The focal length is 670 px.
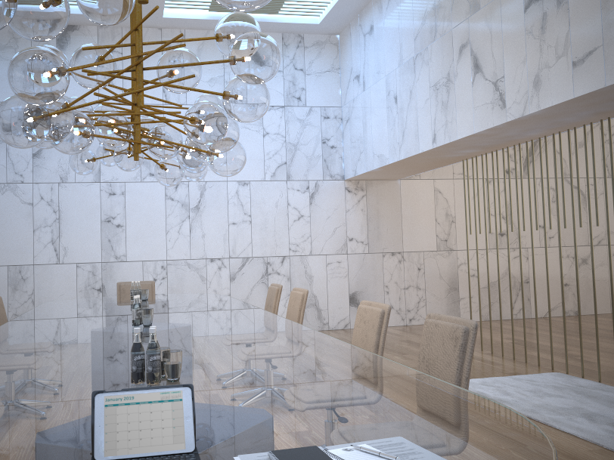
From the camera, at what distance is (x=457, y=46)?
7.42m

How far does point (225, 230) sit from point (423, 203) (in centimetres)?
347

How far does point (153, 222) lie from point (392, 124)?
159 inches

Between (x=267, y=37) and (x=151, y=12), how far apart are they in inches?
24.3

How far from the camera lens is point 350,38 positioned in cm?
1087

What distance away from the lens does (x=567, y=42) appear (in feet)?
18.4

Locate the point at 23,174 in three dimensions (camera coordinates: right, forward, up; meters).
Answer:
(-4.33, 10.04, 0.84)

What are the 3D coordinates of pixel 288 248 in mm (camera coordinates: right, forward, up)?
(-308, 11062, -298)

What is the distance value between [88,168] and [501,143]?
465cm

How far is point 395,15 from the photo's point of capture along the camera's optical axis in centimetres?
905

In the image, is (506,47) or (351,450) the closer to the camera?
(351,450)

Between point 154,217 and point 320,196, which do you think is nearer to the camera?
point 154,217

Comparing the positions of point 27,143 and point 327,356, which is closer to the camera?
point 327,356

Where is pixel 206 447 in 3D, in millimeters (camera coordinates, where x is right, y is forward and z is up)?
(-255, 1707, -553)

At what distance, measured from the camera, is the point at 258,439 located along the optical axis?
1772mm

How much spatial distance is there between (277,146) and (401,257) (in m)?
2.85

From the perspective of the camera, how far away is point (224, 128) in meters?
4.15

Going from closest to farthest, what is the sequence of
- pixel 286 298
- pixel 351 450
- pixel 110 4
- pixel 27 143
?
pixel 351 450 < pixel 110 4 < pixel 27 143 < pixel 286 298

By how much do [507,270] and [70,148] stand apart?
954 centimetres

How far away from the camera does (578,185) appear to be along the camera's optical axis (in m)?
6.67

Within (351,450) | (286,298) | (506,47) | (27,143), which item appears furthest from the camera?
(286,298)

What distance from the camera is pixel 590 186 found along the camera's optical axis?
41.3 ft

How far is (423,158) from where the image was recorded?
9.01 m
